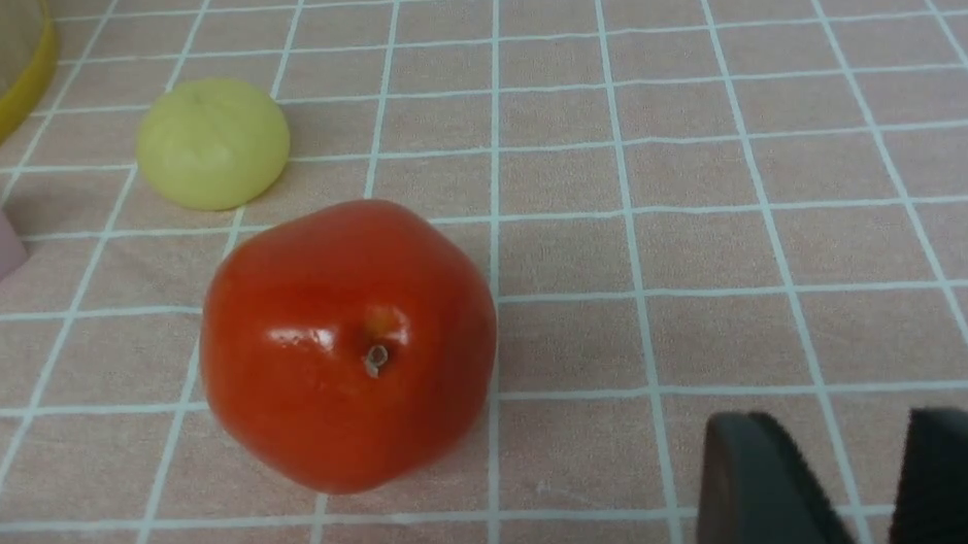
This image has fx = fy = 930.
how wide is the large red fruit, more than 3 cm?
yes
